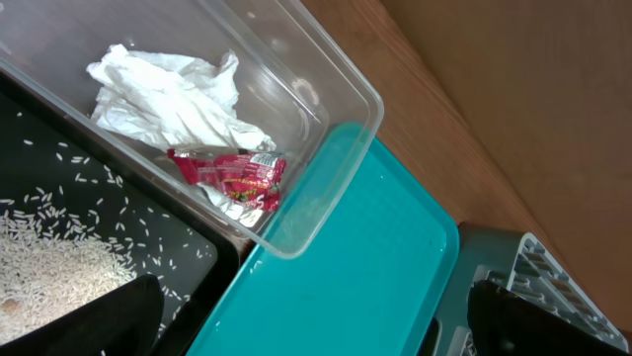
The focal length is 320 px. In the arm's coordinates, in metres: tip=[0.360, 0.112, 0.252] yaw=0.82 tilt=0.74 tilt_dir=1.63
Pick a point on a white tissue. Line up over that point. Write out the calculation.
White tissue: pixel (168, 95)
Where the gripper would land: (177, 224)
Offset right in the picture ≈ -0.017 m
Offset up in the picture ≈ 0.112 m
Picture right, in the arm's axes = (cos(yaw), sin(yaw)) = (cos(0.82), sin(0.82)) = (0.682, 0.731)
Picture up, in the arm's axes = (-sin(yaw), cos(yaw)) = (-0.731, 0.682)
Move = offset right · picture right + offset up · picture up = -0.017 · (0.682, 0.731) + 0.112 · (-0.731, 0.682) = (-0.093, 0.064) m
Goal = tip + move = (0.360, 0.112) + (-0.093, 0.064) = (0.267, 0.176) m
Distance to move = √((-0.093)² + 0.064²) = 0.113 m
Lined up to begin with (within 0.02 m)? 0.113 ≥ 0.02, so no
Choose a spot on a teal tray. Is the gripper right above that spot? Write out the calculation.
Teal tray: pixel (343, 301)
Where the gripper would land: (177, 224)
Offset right in the picture ≈ 0.202 m
Offset up in the picture ≈ -0.106 m
Picture right, in the arm's axes = (cos(yaw), sin(yaw)) = (cos(0.82), sin(0.82)) = (0.682, 0.731)
Picture up, in the arm's axes = (-sin(yaw), cos(yaw)) = (-0.731, 0.682)
Move = offset right · picture right + offset up · picture up = 0.202 · (0.682, 0.731) + (-0.106) · (-0.731, 0.682) = (0.215, 0.075) m
Goal = tip + move = (0.360, 0.112) + (0.215, 0.075) = (0.575, 0.187) m
Distance to move = √(0.215² + 0.075²) = 0.228 m
Lined up (within 0.02 m)? 0.228 ≥ 0.02, so no
